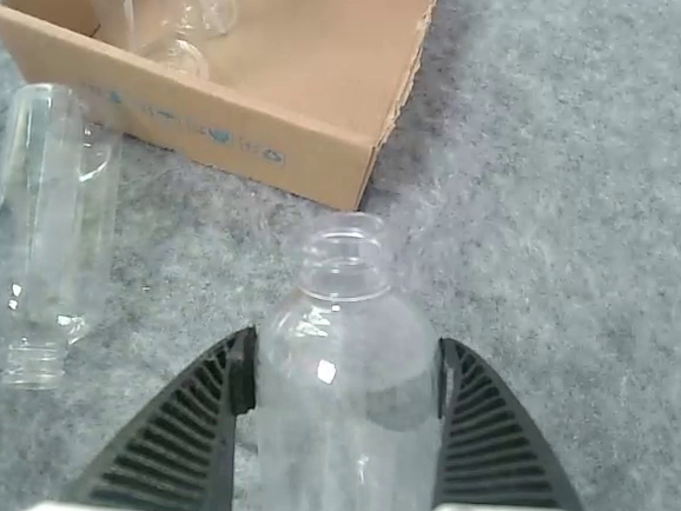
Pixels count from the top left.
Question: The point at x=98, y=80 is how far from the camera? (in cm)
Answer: ~22.0 cm

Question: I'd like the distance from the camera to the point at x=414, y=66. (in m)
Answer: ~0.215 m

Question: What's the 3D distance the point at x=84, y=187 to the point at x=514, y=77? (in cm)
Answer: ~22.1 cm

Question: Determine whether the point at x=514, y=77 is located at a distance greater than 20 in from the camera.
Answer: nope

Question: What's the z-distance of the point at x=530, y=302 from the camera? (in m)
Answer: ~0.234 m

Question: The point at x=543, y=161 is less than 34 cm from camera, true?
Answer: yep

